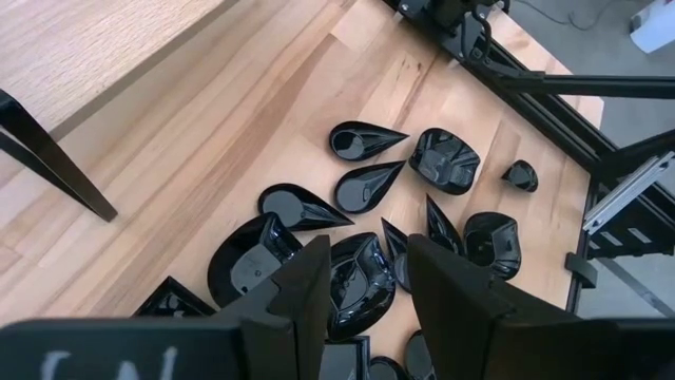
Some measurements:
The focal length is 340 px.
(1) What is the depth value of the surface at (146,36)?
Solution: around 200 mm
(2) Give the 3D distance separating the surface at (32,150) and the surface at (225,25).
Solution: around 285 mm
(3) what depth is the surface at (628,122) at
Solution: around 2131 mm
